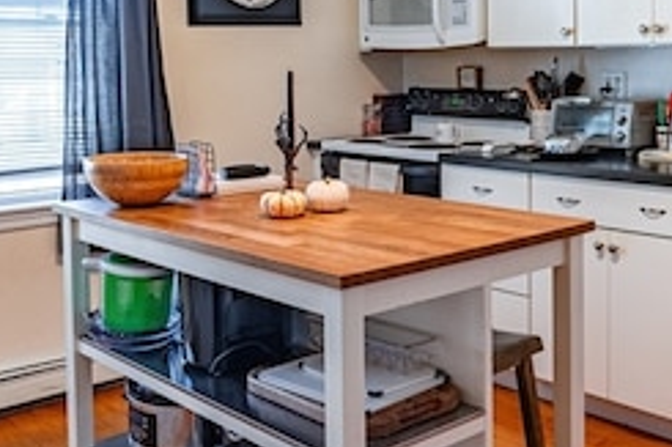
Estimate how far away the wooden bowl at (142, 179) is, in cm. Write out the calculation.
Edge pixels: (84, 171), (187, 170)
Actual span: about 27.5 cm
Apparent span = sqrt((187 - 84)^2 + (171 - 170)^2) = 103 px
Focal length: about 950 px
Depth = focal length * actual span / apparent span = 950 * 27.5 / 103 = 253.6 cm
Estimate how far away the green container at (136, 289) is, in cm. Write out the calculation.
Edge pixels: (121, 255), (121, 337)
Actual span: about 21.7 cm
Apparent span = 337 - 255 = 82 px
Depth = focal length * actual span / apparent span = 950 * 21.7 / 82 = 251.4 cm
